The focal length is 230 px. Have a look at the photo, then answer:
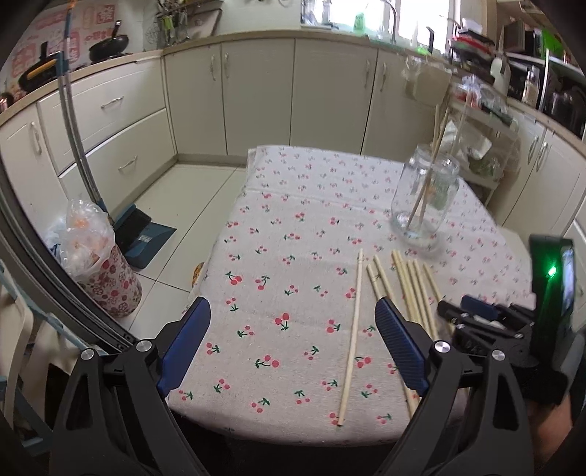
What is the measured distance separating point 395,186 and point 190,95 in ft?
3.855

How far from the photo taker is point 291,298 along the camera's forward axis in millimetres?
217

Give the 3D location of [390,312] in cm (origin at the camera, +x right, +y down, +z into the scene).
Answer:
(4.7, 3.6, 9.7)

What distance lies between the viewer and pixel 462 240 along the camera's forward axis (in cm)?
29.6

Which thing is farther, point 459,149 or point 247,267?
point 459,149

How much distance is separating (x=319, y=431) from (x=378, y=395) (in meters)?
0.058

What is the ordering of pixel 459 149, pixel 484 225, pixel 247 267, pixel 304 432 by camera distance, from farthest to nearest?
pixel 459 149
pixel 484 225
pixel 247 267
pixel 304 432

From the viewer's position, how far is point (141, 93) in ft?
2.586

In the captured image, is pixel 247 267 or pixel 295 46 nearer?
pixel 247 267

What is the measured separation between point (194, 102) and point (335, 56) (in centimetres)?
78.1

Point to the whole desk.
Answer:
(293, 434)

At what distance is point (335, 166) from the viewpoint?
428mm

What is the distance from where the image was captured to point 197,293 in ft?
0.692

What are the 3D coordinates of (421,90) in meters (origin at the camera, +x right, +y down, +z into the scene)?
(0.538, -0.616, 0.674)

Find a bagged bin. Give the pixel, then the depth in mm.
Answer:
[99, 271], 439 mm

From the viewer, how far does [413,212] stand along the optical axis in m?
0.269

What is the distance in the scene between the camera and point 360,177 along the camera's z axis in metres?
0.407

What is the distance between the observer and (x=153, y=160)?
3.519 ft

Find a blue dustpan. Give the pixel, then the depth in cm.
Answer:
[146,238], 76.2 cm

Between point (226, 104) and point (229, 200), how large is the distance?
0.523m
